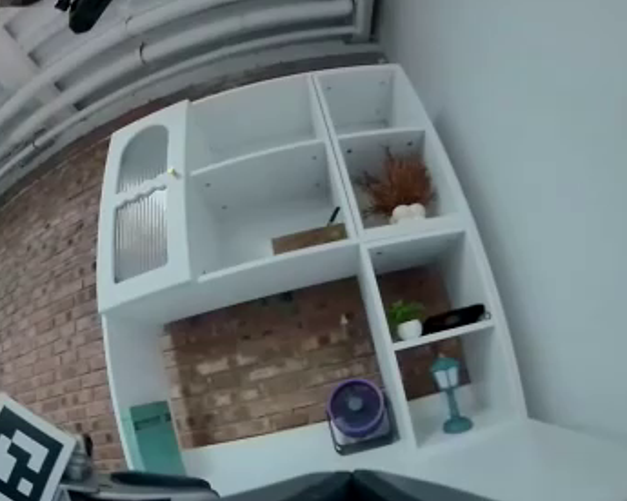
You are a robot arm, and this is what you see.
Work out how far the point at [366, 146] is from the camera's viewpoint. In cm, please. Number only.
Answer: 79.9
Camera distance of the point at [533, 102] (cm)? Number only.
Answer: 52.4
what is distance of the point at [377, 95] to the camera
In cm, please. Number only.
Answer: 98.7
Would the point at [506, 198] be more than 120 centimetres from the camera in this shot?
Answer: no
